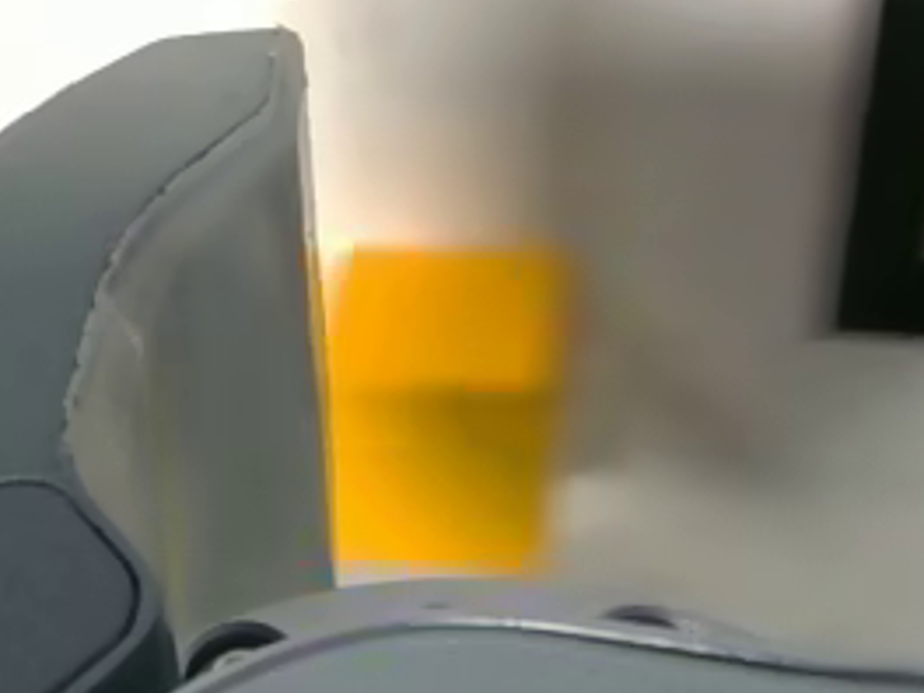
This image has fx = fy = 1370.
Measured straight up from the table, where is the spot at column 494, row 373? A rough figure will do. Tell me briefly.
Its height is 3 cm.
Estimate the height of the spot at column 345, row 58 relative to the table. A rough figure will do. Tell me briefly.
Its height is 0 cm.
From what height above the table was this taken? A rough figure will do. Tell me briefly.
The camera is at 21 cm.
